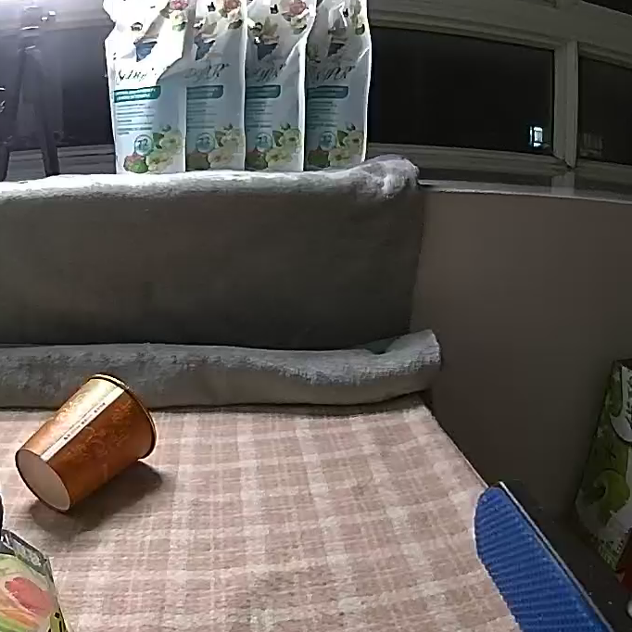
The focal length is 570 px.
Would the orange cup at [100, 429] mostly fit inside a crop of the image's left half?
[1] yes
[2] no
1
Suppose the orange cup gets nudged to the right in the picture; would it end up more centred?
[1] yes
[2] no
1
